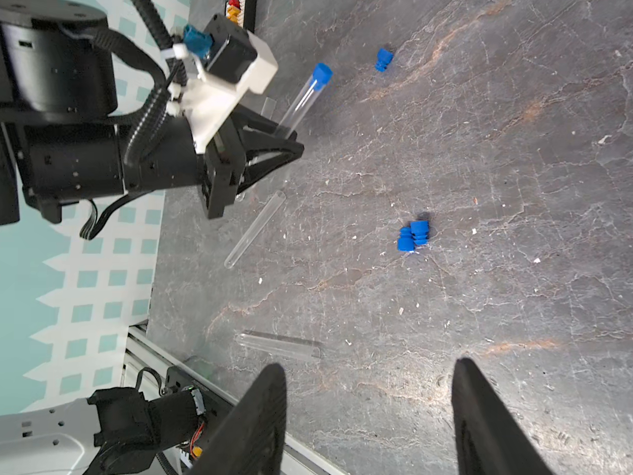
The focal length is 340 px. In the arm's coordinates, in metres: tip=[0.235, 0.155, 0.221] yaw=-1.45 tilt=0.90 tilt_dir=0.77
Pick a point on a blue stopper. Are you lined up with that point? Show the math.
Blue stopper: at (323, 72)
Going straight down, the gripper lands at: (536, 317)
Offset right in the image ~ -0.143 m
Offset up in the image ~ 0.199 m
Image right, in the arm's axes = (cos(yaw), sin(yaw)) = (cos(-1.45), sin(-1.45)) = (0.121, -0.993)
Image up, in the arm's axes = (-sin(yaw), cos(yaw)) = (0.993, 0.121)
Move = offset right * image right + offset up * image up = -0.143 * (0.121, -0.993) + 0.199 * (0.993, 0.121) = (0.180, 0.166) m
Goal = tip + move = (0.235, 0.155) + (0.180, 0.166) = (0.415, 0.321) m
Length of the move = sqrt(0.180**2 + 0.166**2) = 0.245 m
Lined up (within 0.02 m)? 0.245 >= 0.02, so no
